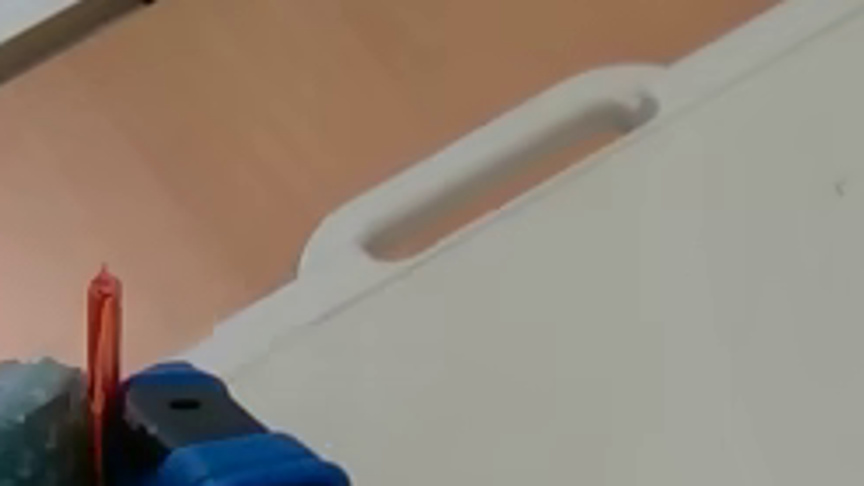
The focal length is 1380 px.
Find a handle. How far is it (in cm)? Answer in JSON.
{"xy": [606, 103], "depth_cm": 44.5}
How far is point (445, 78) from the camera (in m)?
0.781
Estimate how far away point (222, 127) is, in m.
0.807
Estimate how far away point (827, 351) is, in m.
0.361
